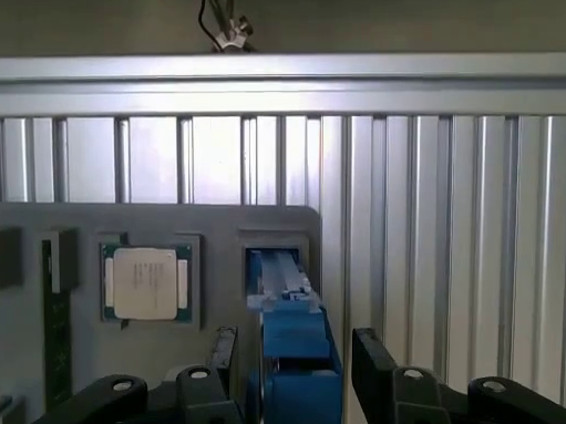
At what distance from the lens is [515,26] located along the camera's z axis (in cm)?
107.1

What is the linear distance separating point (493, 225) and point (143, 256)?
0.21 metres

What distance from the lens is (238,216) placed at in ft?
0.86

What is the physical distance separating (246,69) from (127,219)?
0.381 feet

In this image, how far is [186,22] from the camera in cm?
105.5

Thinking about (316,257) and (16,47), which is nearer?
(316,257)

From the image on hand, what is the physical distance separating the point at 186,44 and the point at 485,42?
73.1 cm

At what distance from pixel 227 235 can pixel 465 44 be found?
1028 mm

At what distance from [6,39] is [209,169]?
109.4 cm

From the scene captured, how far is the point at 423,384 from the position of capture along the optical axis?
4.01 inches

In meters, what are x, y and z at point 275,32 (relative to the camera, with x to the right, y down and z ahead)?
(-0.019, -0.438, 1.055)

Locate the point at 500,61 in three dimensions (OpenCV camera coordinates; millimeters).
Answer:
(130, -90, 263)

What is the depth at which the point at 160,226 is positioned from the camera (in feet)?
0.86

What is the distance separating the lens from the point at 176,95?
262mm

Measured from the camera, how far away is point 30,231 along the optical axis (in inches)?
10.20

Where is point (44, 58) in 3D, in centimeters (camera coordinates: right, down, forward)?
(-14.6, -9.5, 25.8)

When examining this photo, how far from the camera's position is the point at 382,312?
273 millimetres

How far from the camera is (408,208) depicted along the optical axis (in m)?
0.27

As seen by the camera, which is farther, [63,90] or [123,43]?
[123,43]

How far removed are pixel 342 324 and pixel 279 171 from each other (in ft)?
0.34

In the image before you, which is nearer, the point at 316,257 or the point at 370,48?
the point at 316,257
